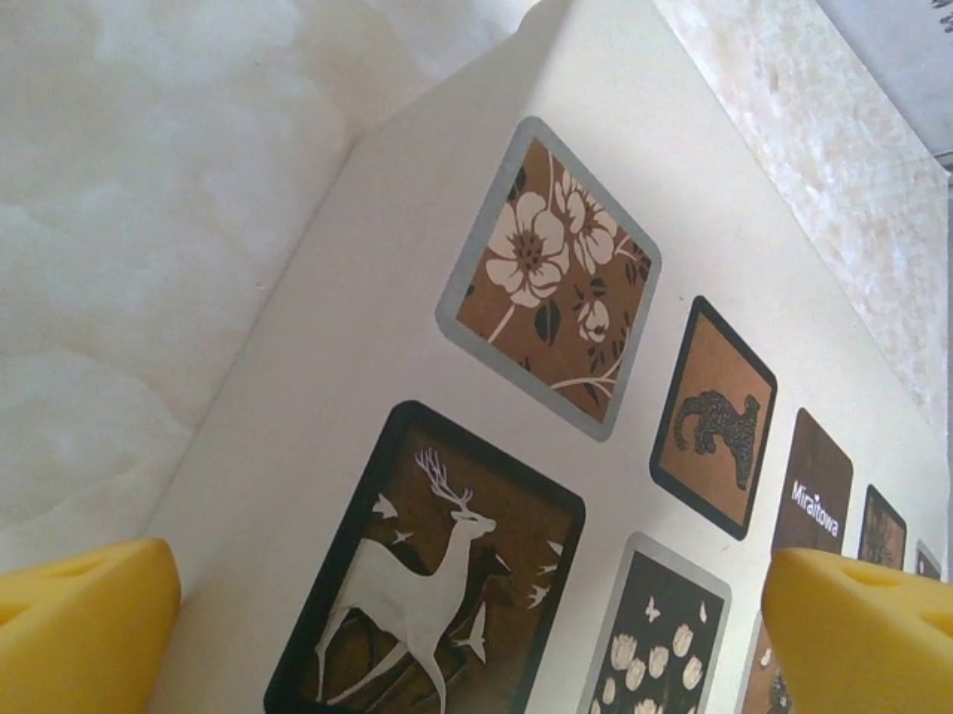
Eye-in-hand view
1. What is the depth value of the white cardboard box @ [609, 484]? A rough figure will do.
10 cm
